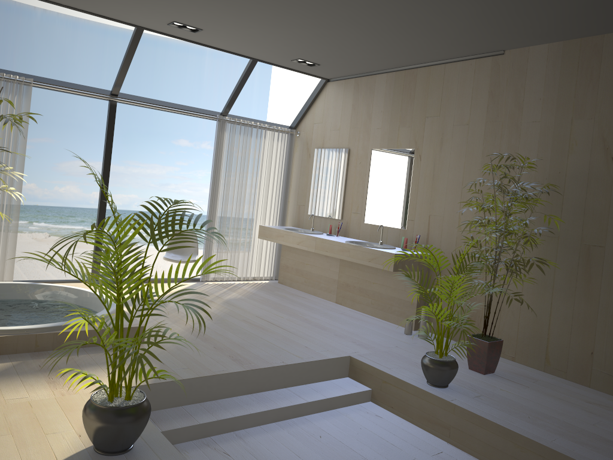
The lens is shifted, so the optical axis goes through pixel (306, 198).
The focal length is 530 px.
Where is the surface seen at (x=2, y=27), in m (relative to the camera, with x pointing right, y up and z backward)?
(-8.06, 4.52, -14.03)

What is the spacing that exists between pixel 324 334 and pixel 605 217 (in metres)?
2.51

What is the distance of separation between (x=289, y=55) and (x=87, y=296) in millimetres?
3245

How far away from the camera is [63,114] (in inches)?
592

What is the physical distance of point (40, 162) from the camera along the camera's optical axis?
1480 centimetres

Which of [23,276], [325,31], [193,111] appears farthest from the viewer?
[23,276]

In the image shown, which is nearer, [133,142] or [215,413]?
[215,413]

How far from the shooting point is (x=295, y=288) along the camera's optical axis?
6.89m

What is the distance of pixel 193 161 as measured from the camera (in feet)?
54.8

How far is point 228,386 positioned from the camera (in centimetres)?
357

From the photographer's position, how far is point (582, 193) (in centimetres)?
423

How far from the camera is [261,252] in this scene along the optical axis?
7.08 meters

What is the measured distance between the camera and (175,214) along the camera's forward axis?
103 inches

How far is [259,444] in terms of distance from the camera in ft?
10.4

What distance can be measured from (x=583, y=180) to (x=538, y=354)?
1477mm

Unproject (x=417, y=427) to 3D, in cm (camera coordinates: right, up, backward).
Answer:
(76, -158, -365)

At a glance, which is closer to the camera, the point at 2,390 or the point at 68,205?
the point at 2,390

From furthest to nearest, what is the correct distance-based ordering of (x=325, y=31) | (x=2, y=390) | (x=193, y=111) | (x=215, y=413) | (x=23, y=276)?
1. (x=23, y=276)
2. (x=193, y=111)
3. (x=325, y=31)
4. (x=215, y=413)
5. (x=2, y=390)

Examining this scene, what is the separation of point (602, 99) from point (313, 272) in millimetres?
3734

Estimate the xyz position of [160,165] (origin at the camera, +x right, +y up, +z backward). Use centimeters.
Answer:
(-451, 102, -1634)

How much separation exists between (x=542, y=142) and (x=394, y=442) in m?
2.75

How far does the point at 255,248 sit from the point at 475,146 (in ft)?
10.6

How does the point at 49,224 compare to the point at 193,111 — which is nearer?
the point at 193,111
